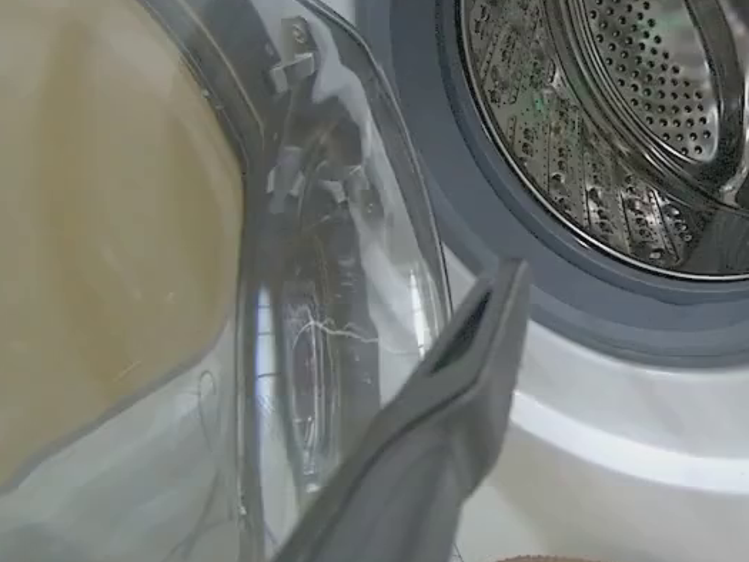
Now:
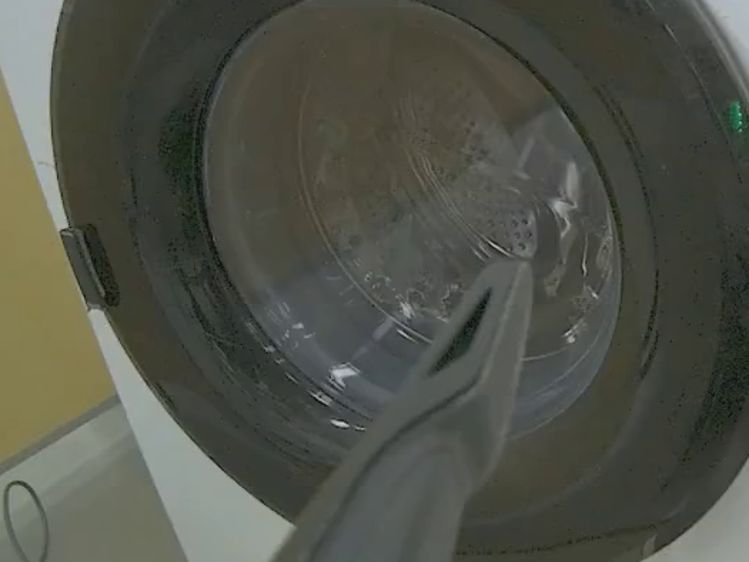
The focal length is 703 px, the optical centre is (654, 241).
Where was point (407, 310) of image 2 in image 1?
[594, 214]
